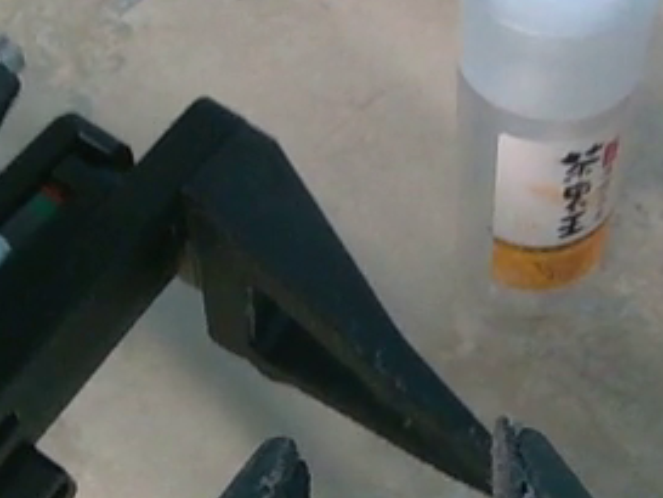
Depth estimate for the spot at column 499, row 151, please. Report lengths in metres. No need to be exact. 0.30 metres
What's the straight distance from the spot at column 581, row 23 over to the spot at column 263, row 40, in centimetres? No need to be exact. 25 centimetres
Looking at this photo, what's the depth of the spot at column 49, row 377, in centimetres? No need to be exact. 15 centimetres
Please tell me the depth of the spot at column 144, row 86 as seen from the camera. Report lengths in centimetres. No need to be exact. 47 centimetres
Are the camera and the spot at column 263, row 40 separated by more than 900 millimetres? No
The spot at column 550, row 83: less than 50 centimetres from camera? Yes
